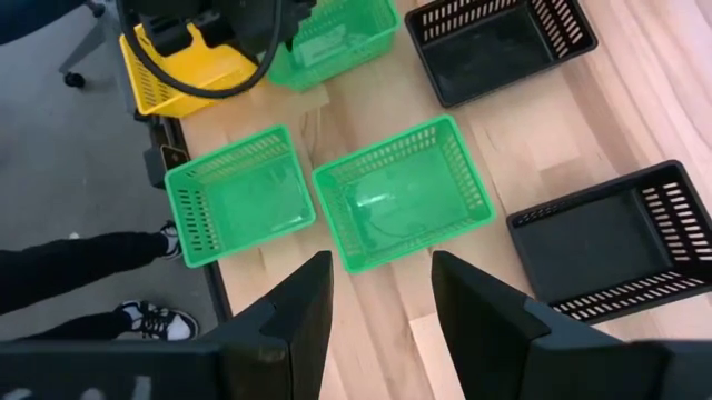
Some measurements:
Question: In a straight line, is the black basket near column 614, row 242 within 21 centimetres of where the gripper's fingertips are? Answer yes or no.
Answer: no

Question: Could you check if the green basket near column 238, row 193 is to the left or right of the black basket near column 614, row 242 in this image?
Answer: left

